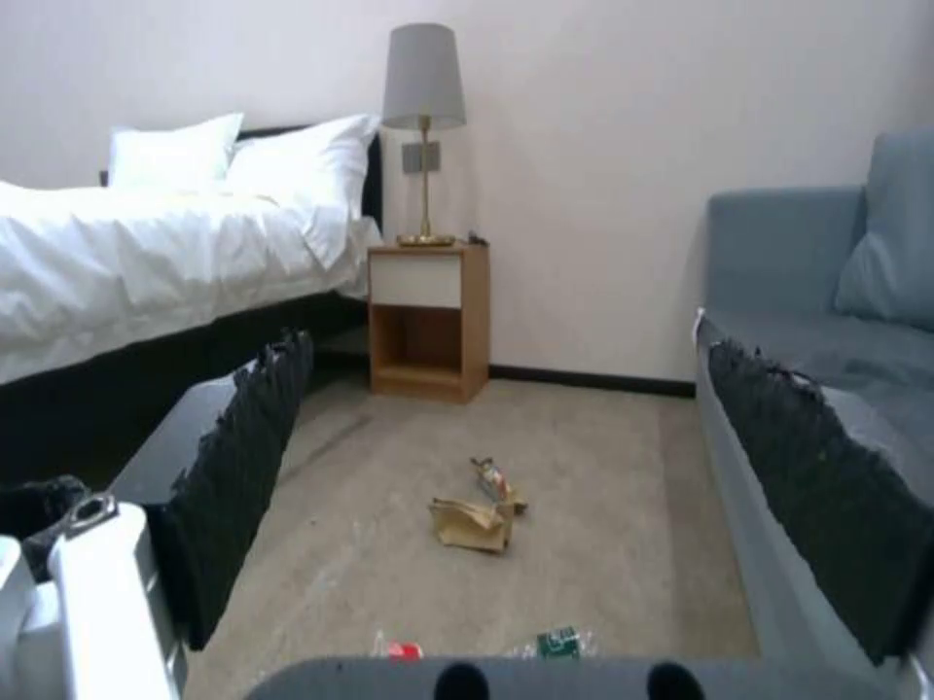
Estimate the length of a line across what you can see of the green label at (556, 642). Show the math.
True size ≈ 5.8 cm
Opposite edges: (538, 642), (578, 642)
Size in pixels = 578 - 538 = 40 px
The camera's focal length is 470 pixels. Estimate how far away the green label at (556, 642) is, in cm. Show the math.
Depth = focal length * true size / size in pixels = 470 * 5.8 / 40 = 68.2 cm
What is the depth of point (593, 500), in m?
1.18
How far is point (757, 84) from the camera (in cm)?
161.7
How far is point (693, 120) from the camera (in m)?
1.70
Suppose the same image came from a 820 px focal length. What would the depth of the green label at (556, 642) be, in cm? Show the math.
Depth = focal length * true size / size in pixels = 820 * 5.8 / 40 = 118.9 cm
